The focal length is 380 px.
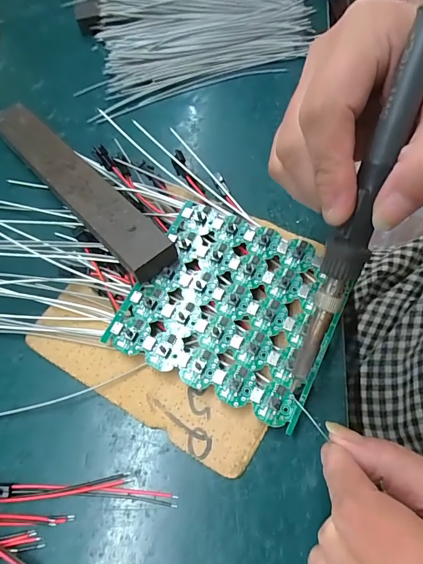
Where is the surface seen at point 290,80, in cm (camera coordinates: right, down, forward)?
(7.0, -17.7, 34.9)

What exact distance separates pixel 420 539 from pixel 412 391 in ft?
0.596

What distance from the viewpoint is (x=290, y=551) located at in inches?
6.92

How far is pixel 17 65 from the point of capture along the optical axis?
1.238 ft

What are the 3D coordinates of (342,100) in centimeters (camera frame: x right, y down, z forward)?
(4.8, -6.6, 14.4)

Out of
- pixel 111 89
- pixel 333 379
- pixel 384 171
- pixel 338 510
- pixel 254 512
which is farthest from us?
pixel 111 89

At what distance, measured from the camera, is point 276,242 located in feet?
0.786

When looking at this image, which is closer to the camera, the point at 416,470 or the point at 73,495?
the point at 416,470

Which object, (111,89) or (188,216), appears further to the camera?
(111,89)

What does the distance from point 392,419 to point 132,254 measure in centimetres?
22.9

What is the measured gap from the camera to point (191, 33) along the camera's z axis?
0.365 meters

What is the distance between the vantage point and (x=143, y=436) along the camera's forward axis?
208 millimetres

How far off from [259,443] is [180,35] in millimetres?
353

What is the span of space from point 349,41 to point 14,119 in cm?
26.8

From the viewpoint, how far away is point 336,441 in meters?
0.165

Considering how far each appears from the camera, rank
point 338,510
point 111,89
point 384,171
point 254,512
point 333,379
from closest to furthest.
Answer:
point 338,510, point 384,171, point 254,512, point 333,379, point 111,89

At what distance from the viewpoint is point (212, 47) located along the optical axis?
1.187 feet

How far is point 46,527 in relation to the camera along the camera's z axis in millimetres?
188

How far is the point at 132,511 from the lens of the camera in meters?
0.189

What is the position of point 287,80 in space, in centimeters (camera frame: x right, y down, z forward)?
(6.7, -17.7, 34.9)

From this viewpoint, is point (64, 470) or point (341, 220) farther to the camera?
point (64, 470)

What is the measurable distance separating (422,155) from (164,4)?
33.8 cm

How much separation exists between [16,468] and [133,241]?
0.458 feet
